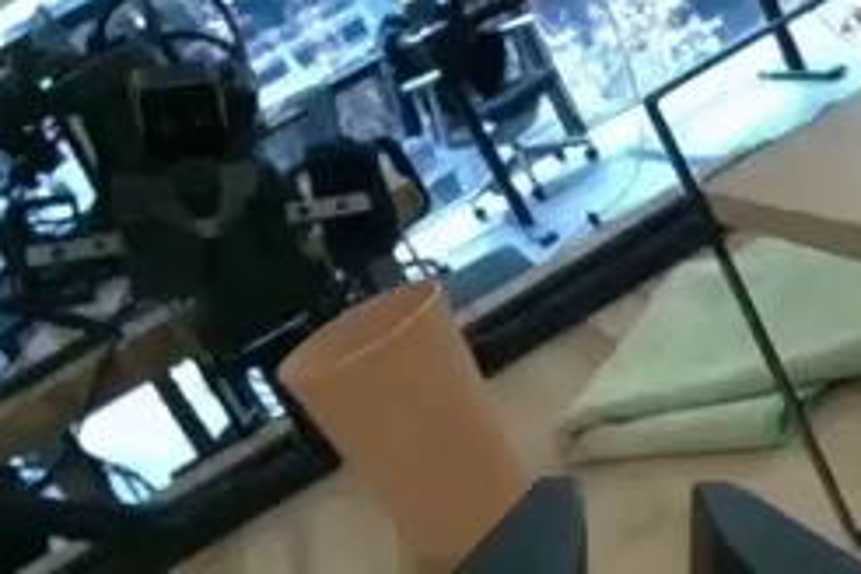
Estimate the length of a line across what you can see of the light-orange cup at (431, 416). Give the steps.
Real size ≈ 7.5 cm
Edges: (352, 473), (480, 381)
Size in pixels = √((480 - 352)² + (473 - 381)²) = 158 px
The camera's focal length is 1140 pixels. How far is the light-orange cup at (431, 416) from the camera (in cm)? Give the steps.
Depth = focal length · real size / size in pixels = 1140 · 7.5 / 158 = 54.1 cm
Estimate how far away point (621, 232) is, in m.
0.866
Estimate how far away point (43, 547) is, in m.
0.851
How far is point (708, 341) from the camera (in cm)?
60.2
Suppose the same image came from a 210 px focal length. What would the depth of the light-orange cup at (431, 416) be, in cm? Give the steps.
Depth = focal length · real size / size in pixels = 210 · 7.5 / 158 = 10.0 cm
